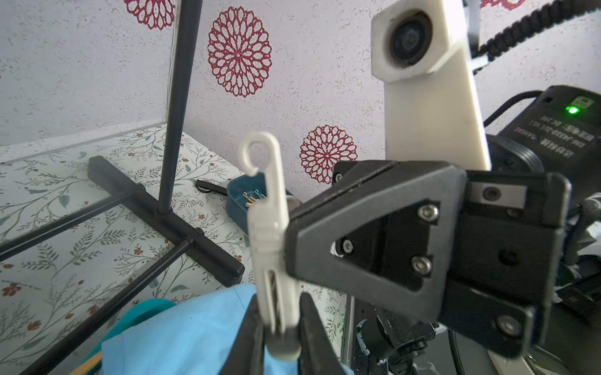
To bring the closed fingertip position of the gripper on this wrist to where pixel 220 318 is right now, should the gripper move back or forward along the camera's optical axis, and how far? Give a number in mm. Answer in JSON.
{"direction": "forward", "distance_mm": 142}

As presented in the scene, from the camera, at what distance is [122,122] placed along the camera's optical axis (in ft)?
1.886

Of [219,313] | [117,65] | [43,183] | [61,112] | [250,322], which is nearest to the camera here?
[250,322]

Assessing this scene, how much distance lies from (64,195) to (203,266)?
286 millimetres

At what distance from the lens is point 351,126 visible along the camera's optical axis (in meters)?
0.570

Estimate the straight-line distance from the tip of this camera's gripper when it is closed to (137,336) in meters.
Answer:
0.194

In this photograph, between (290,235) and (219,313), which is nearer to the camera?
(290,235)

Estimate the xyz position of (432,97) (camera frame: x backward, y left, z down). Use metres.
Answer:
(-0.104, -0.072, -0.041)

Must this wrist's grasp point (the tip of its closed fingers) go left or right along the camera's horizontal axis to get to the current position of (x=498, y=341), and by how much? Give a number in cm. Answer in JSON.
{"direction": "right", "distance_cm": 7.7}

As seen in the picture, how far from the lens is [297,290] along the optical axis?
74 millimetres

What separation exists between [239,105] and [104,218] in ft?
1.453

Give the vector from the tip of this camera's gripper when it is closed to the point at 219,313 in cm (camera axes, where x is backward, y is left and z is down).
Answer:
(-14.5, 7.6, 8.6)

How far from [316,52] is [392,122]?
0.492 meters

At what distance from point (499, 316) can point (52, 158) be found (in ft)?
2.224

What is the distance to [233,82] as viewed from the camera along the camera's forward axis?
0.638 metres

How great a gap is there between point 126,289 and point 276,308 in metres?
0.346

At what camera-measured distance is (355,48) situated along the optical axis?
1.631ft

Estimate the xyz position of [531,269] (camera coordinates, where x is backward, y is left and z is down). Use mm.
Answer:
(-75, -88, 28)

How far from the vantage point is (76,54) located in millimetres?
419

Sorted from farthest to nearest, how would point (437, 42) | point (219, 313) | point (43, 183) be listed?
point (43, 183), point (219, 313), point (437, 42)

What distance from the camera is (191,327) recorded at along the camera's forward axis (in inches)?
8.75

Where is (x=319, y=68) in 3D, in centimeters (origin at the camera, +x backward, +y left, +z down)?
(-54.1, -8.5, -28.3)

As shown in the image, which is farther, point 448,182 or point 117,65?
point 117,65

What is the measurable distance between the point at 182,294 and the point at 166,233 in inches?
4.48

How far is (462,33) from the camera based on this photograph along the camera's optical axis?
89 mm

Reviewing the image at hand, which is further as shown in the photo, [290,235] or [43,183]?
[43,183]

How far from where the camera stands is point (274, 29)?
540mm
